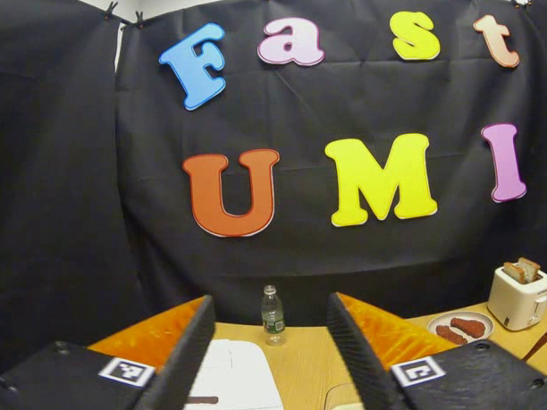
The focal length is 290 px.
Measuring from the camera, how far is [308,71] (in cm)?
81.4

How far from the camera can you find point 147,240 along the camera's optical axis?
0.904 metres

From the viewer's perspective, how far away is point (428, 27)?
2.366 ft

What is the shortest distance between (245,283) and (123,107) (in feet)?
2.629

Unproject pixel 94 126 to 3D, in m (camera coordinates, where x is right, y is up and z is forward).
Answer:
(-0.593, 0.271, 0.768)

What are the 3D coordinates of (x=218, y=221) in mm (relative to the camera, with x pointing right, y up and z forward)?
(-170, -62, 872)

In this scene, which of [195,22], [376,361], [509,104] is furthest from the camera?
[195,22]

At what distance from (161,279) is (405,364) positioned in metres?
0.967

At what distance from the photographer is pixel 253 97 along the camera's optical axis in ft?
2.784

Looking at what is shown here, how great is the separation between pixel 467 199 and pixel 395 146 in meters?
0.300

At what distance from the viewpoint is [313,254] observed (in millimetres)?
818

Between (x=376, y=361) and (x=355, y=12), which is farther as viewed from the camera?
(x=355, y=12)

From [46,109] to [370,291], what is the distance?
1148 millimetres

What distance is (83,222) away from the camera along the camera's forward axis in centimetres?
74.2

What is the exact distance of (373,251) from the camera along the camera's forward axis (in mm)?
789

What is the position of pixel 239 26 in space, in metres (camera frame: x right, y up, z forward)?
(-0.128, 0.722, 0.830)

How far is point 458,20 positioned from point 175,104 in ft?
3.791

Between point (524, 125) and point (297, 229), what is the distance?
907 mm

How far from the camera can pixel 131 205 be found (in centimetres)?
89.1

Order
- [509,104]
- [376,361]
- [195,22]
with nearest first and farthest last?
[376,361] → [509,104] → [195,22]

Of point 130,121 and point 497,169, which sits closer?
point 497,169

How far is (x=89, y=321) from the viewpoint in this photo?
0.705m
